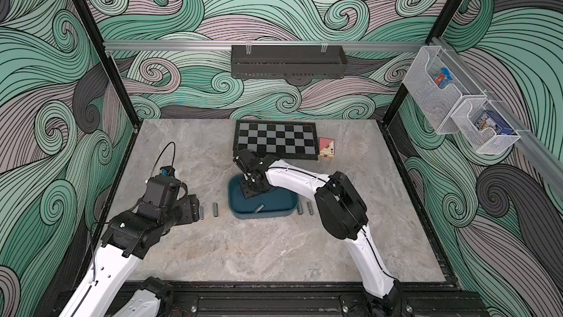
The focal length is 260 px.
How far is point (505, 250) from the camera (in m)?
0.701
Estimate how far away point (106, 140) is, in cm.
103.7
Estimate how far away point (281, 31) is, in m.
0.949
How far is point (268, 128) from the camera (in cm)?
116.5
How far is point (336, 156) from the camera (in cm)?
110.8
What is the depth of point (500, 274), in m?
0.714
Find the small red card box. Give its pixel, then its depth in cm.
(326, 145), 111.9 cm
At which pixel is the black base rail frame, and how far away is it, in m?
(432, 303), 0.770 m
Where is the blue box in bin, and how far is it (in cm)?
(495, 122), 65.6 cm
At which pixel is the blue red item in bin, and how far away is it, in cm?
(444, 76), 84.5 cm
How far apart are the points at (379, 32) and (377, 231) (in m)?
0.702
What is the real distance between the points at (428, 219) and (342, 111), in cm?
55.4
